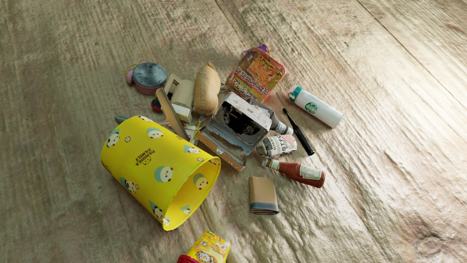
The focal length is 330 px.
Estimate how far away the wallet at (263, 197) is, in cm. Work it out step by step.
Edge pixels: (263, 177), (263, 214)
Real span across the line of sight ≈ 11.2 cm
Span in pixels = 214 - 177 = 37 px
Depth = focal length × real span / span in pixels = 330 × 11.2 / 37 = 99.9 cm
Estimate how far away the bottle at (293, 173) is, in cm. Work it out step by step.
Edge pixels: (262, 160), (324, 181)
Real span across the line of sight ≈ 21.1 cm
Span in pixels = √((324 - 262)² + (181 - 160)²) = 65 px
Depth = focal length × real span / span in pixels = 330 × 21.1 / 65 = 107.1 cm
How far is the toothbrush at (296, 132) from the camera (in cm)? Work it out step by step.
Edge pixels: (283, 108), (312, 154)
Real span across the line of sight ≈ 20.1 cm
Span in pixels = √((312 - 283)² + (154 - 108)²) = 54 px
Depth = focal length × real span / span in pixels = 330 × 20.1 / 54 = 122.8 cm
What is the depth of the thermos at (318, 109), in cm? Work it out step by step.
Edge pixels: (288, 89), (339, 121)
Real span across the line of sight ≈ 23.0 cm
Span in pixels = √((339 - 288)² + (121 - 89)²) = 60 px
Depth = focal length × real span / span in pixels = 330 × 23.0 / 60 = 126.5 cm
